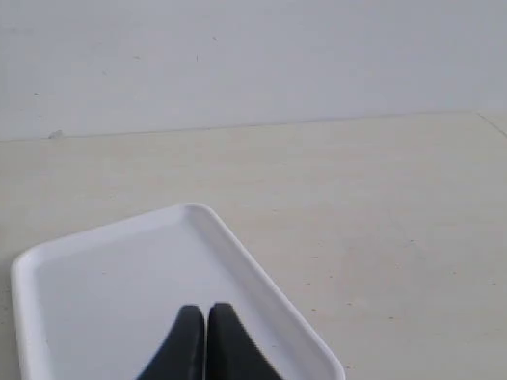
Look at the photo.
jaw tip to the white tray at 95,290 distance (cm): 30.9
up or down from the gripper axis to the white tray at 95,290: down
